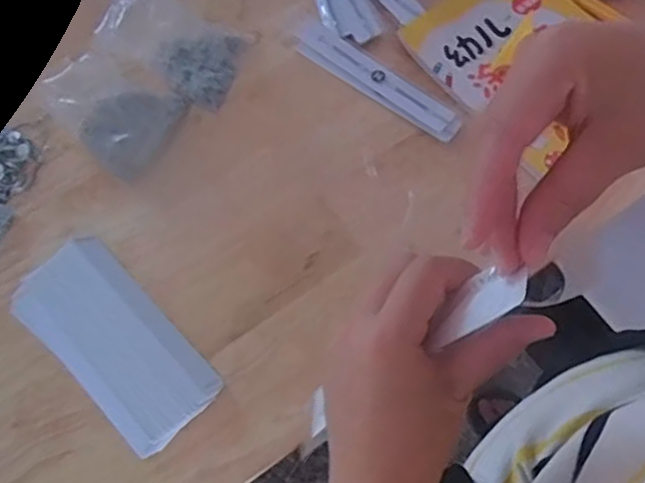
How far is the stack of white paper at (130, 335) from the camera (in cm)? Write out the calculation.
Opposite edges: (45, 262), (187, 424)
Physical size ≈ 19.9 cm
Size in the image = √((187 - 45)² + (424 - 262)²) = 215 px
Focal length ≈ 620 px
Distance = focal length × physical size / size in the image = 620 × 19.9 / 215 = 57.4 cm
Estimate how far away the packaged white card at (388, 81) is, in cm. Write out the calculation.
Opposite edges: (296, 29), (457, 131)
Physical size ≈ 20.8 cm
Size in the image = √((457 - 296)² + (131 - 29)²) = 191 px
Distance = focal length × physical size / size in the image = 620 × 20.8 / 191 = 67.5 cm
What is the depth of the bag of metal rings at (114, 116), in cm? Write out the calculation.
Opposite edges: (71, 61), (161, 151)
Physical size ≈ 13.4 cm
Size in the image = √((161 - 71)² + (151 - 61)²) = 127 px
Distance = focal length × physical size / size in the image = 620 × 13.4 / 127 = 65.4 cm
